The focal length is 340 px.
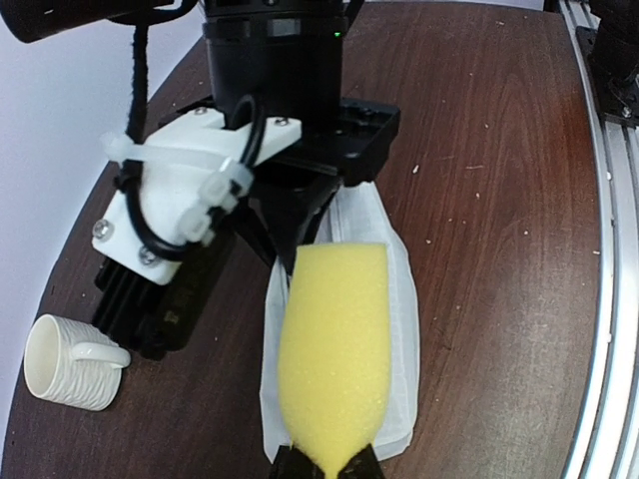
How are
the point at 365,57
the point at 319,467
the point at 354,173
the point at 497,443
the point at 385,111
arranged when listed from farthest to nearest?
1. the point at 365,57
2. the point at 497,443
3. the point at 385,111
4. the point at 354,173
5. the point at 319,467

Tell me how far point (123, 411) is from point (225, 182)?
343 millimetres

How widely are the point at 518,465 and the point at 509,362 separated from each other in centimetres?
8.0

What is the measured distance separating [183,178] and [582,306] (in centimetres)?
28.2

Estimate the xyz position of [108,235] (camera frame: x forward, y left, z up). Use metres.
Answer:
(0.090, 0.069, 0.005)

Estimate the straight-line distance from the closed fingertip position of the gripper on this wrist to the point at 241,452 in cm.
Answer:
20.8

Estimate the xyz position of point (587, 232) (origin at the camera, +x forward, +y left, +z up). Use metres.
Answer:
(0.233, -0.226, 0.015)

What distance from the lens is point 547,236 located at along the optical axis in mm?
245

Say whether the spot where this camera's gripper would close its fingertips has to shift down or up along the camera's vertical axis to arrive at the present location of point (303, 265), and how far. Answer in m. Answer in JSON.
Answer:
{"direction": "up", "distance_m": 0.048}

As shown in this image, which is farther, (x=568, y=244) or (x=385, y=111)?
(x=568, y=244)

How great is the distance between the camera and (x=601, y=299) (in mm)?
209

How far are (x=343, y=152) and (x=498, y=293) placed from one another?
19.2 centimetres

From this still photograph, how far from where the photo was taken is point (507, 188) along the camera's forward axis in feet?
0.894

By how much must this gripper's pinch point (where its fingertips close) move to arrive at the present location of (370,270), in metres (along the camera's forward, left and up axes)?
(0.004, -0.011, 0.047)

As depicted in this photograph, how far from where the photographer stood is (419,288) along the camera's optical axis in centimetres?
26.2

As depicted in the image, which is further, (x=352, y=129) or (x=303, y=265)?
(x=352, y=129)

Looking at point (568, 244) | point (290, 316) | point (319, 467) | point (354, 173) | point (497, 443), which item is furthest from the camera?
point (568, 244)

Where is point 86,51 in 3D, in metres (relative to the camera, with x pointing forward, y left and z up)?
(0.417, 0.427, 0.351)

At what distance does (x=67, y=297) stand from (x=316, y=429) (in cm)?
50.6

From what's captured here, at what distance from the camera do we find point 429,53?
373 millimetres

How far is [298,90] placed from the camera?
116 mm

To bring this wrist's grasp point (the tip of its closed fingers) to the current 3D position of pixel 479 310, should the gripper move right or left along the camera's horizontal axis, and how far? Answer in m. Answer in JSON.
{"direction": "right", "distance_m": 0.116}

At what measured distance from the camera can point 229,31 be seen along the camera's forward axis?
101mm

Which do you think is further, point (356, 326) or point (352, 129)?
point (352, 129)

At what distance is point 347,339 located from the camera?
8.2cm

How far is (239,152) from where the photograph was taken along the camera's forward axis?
9.9 cm
